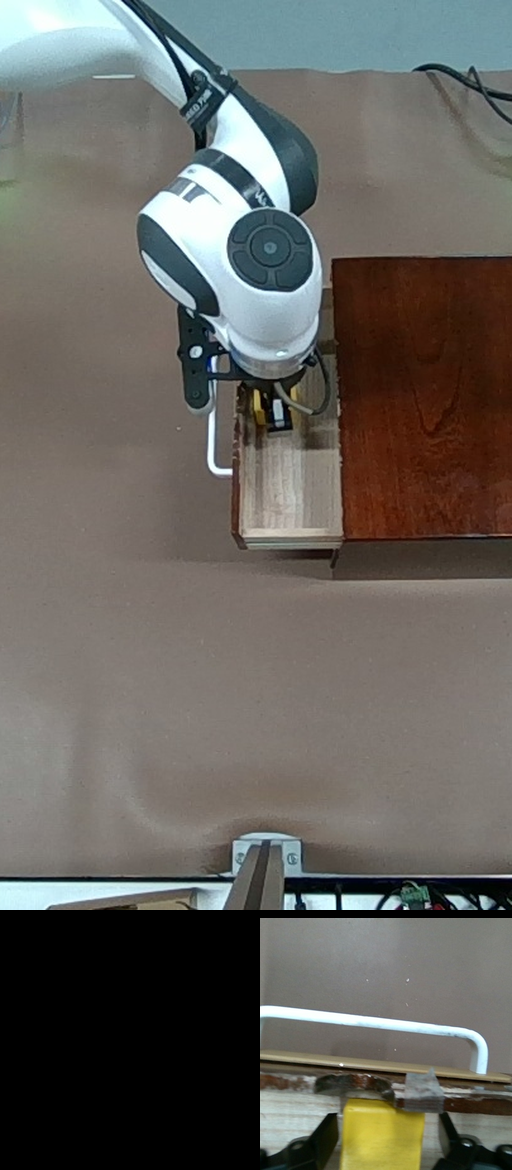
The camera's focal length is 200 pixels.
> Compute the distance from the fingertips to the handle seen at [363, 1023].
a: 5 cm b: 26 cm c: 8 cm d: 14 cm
c
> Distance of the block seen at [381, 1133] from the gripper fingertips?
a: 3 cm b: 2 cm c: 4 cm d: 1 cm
c
